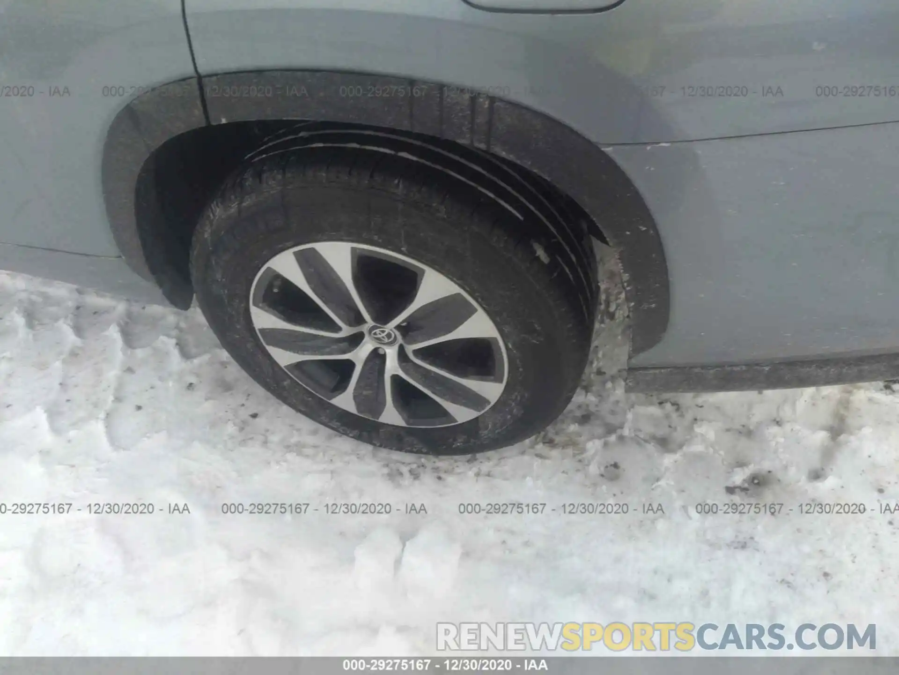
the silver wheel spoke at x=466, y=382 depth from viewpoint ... 1834 millimeters
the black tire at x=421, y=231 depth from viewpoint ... 1615 millimeters
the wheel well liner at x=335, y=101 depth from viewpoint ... 1488 millimeters
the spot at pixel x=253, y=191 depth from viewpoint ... 1656 millimeters
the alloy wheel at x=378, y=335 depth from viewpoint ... 1824 millimeters
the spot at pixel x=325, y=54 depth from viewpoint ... 1445 millimeters
